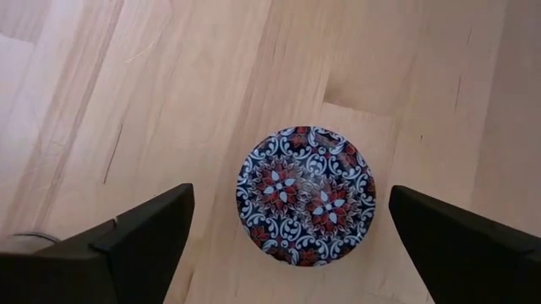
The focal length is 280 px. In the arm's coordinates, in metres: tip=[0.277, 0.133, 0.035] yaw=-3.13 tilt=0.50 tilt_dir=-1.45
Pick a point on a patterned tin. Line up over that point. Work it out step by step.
Patterned tin: pixel (306, 194)
Spot straight below the gripper: (295, 196)
Offset right in the picture ≈ 0.004 m
Offset up in the picture ≈ 0.001 m
Picture right, in the arm's axes = (cos(yaw), sin(yaw)) = (cos(-3.13), sin(-3.13)) = (-1.000, -0.012)
Picture up, in the arm's axes = (-sin(yaw), cos(yaw)) = (0.012, -1.000)
Move = offset right × picture right + offset up × picture up = 0.004 × (-1.000, -0.012) + 0.001 × (0.012, -1.000) = (-0.004, -0.001) m
New position = tip + move = (0.277, 0.133) + (-0.004, -0.001) = (0.273, 0.132) m
Distance to move = √((-0.004)² + (-0.001)²) = 0.004 m
Already lined up (within 0.02 m)? 0.004 < 0.02, so yes
